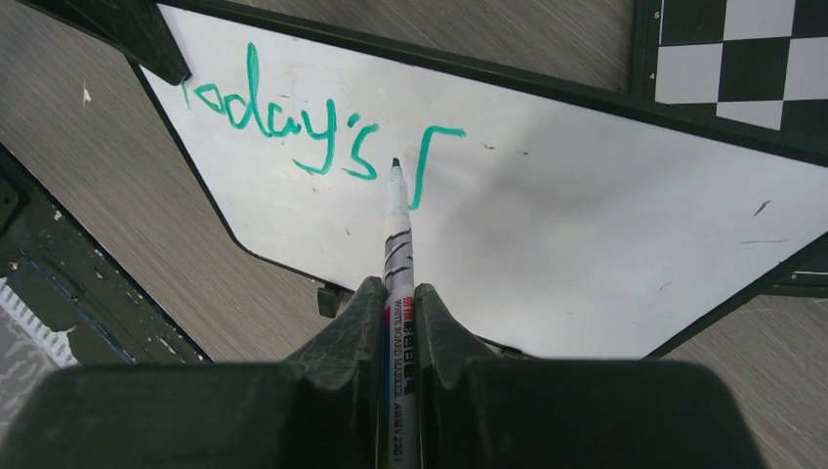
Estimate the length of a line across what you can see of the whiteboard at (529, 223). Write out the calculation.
True size ≈ 28.7 cm
Opposite edges: (178, 136), (755, 280)
Apparent size = √((755 - 178)² + (280 - 136)²) = 595 px
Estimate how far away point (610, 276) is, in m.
0.198
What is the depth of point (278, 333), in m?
0.370
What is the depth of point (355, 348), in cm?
8.7
